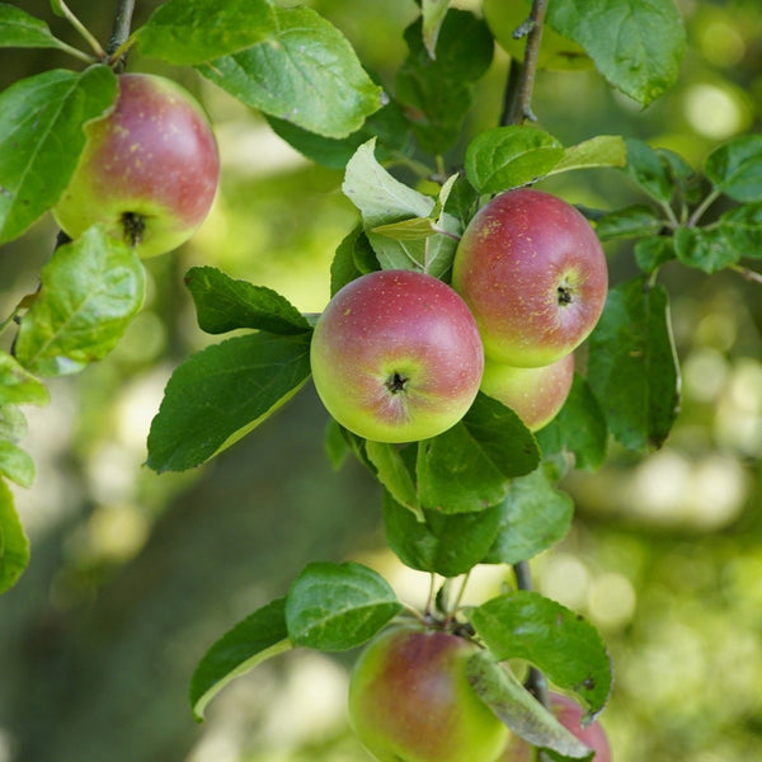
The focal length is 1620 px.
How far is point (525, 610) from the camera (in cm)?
73.3
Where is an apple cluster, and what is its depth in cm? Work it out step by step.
Location: (466, 325)
Edges: (324, 404), (601, 249)
Apparent size = √((601 - 324)² + (404 - 249)²) = 317 px
Physical size ≈ 12.6 cm
Distance from the camera = focal length × physical size / apparent size = 1620 × 12.6 / 317 = 64.4 cm
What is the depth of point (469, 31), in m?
0.84
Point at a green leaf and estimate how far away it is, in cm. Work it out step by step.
Location: (301, 76)
Edges: (200, 66), (380, 98)
Apparent size = √((380 - 200)² + (98 - 66)²) = 183 px
Physical size ≈ 7.3 cm
Distance from the camera = focal length × physical size / apparent size = 1620 × 7.3 / 183 = 64.6 cm
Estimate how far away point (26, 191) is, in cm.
59.6
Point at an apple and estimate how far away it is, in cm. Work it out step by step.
Location: (144, 168)
Edges: (114, 236), (179, 86)
Apparent size = √((179 - 114)² + (236 - 86)²) = 163 px
Physical size ≈ 6.8 cm
Distance from the camera = focal length × physical size / apparent size = 1620 × 6.8 / 163 = 67.6 cm
